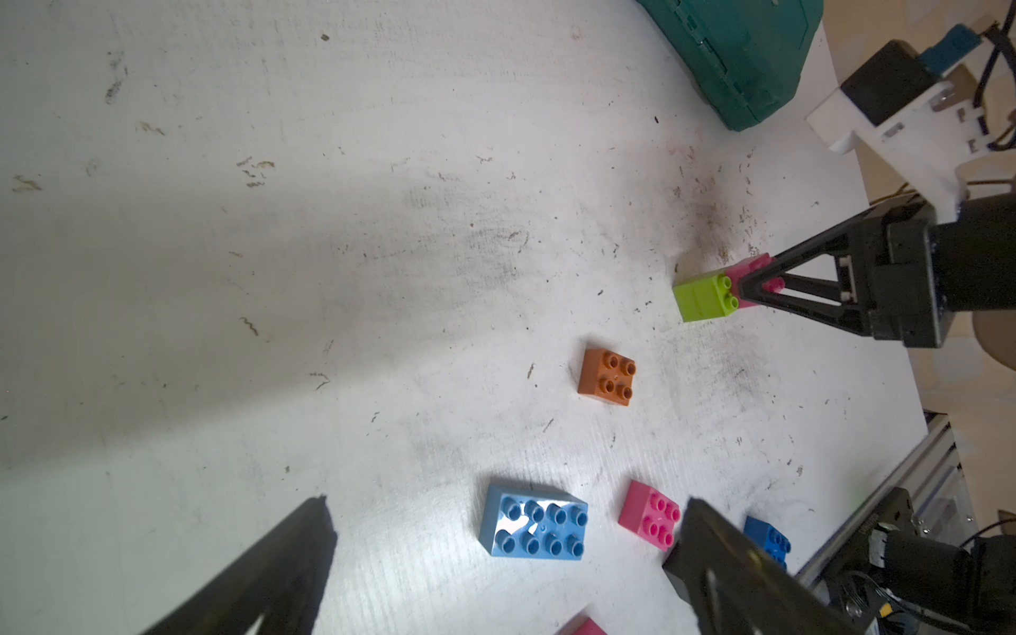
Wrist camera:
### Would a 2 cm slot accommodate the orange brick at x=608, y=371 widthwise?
no

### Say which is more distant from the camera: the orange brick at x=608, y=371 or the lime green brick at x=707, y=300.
the lime green brick

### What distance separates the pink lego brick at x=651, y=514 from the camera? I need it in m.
about 0.248 m

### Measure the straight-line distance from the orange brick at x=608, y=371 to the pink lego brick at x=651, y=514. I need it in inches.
about 3.9 in

